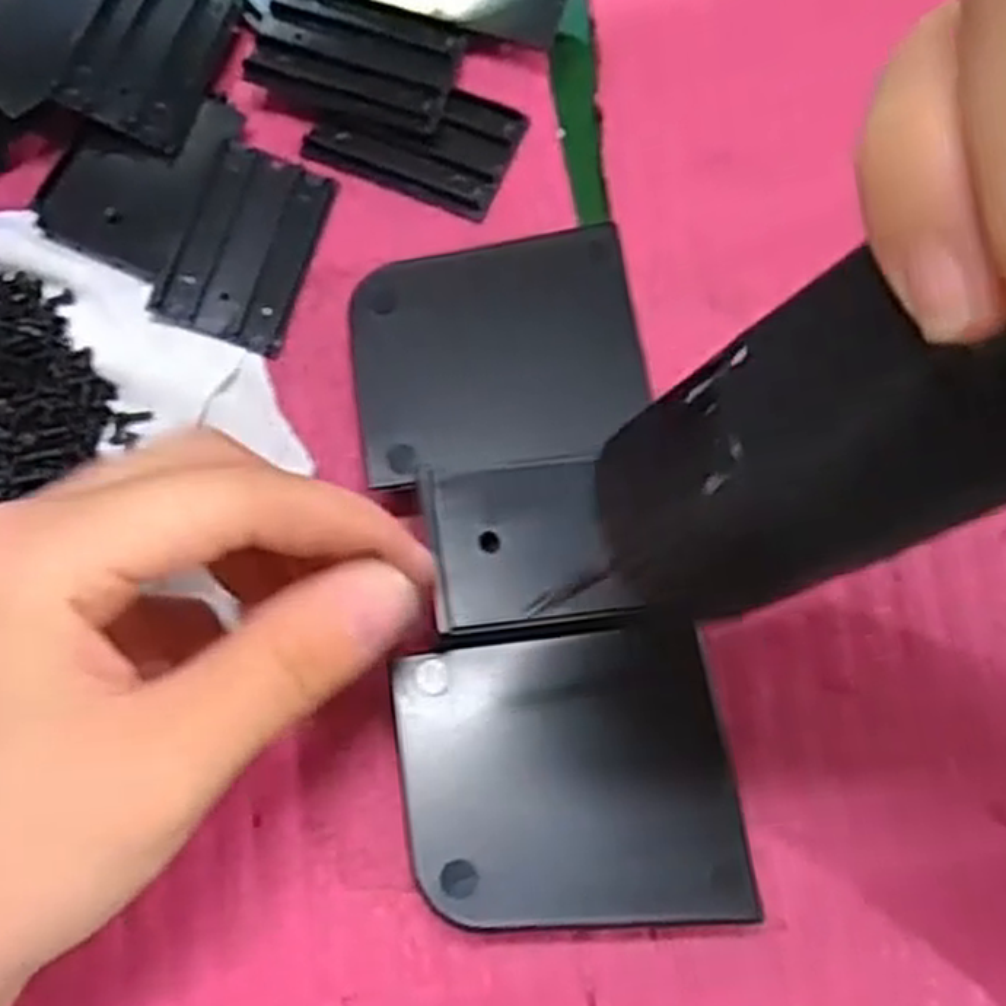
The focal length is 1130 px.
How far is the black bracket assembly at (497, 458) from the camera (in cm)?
25.4
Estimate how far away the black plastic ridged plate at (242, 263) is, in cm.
29.8
